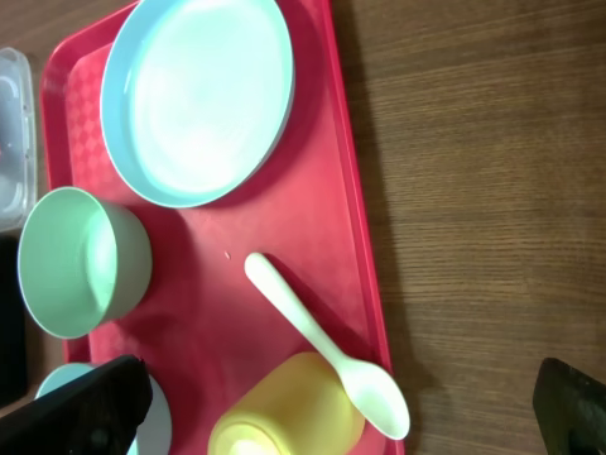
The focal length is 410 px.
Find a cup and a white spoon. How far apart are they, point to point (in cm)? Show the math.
Cup: pixel (85, 247), depth ≈ 36.9 cm
White spoon: pixel (371, 387), depth ≈ 25.2 cm
Offset across the image ≈ 26.3 cm
Depth offset = 36.9 − 25.2 = 11.7 cm
Straight-line distance = √(offset across the image² + depth offset²) = √(26.3² + 11.7²) = 28.8 cm
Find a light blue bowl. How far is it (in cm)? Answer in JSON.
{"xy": [197, 90], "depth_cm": 33.1}
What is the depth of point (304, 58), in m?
0.297
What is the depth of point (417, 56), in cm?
26.9
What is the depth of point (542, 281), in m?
0.237
